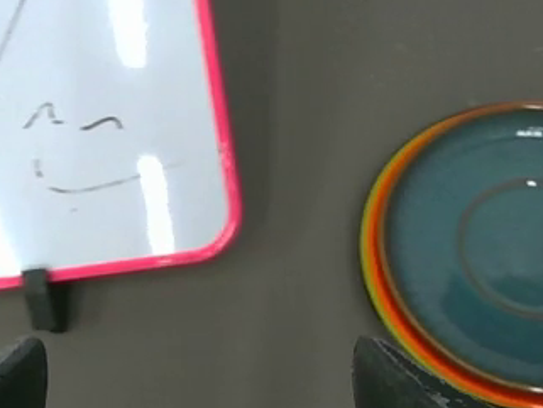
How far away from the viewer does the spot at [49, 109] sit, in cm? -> 30.1
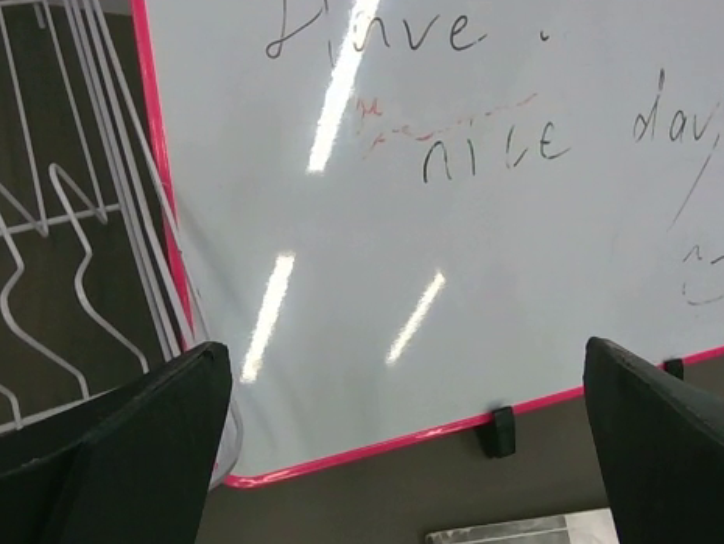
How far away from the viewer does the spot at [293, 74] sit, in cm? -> 29.2
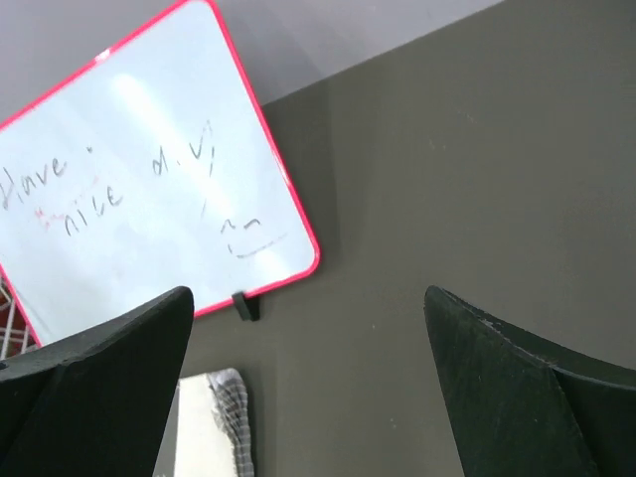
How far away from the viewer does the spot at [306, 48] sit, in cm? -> 52.4
